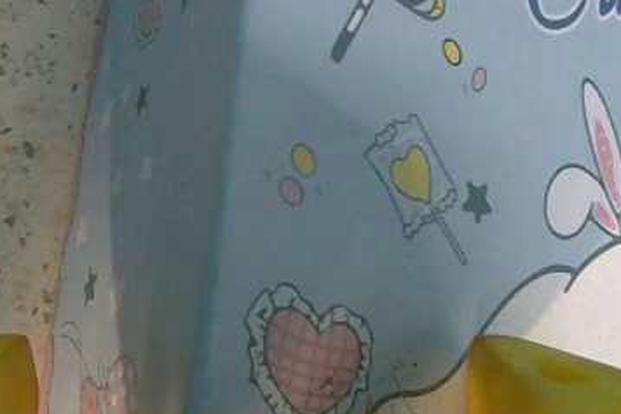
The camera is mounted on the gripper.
The range from the camera to the lid @ (410, 21) is 0.100 meters.
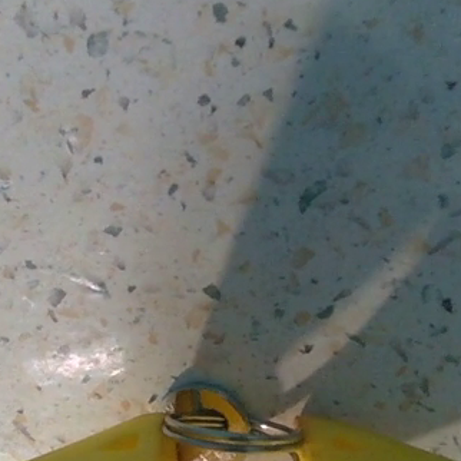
The range from the camera to the key @ (221, 423) is 0.091 meters.
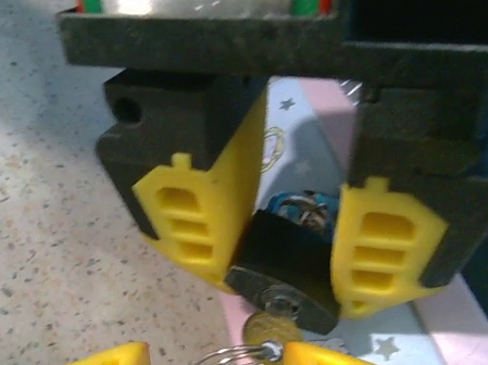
The range from the camera to the padlock is 0.117 meters.
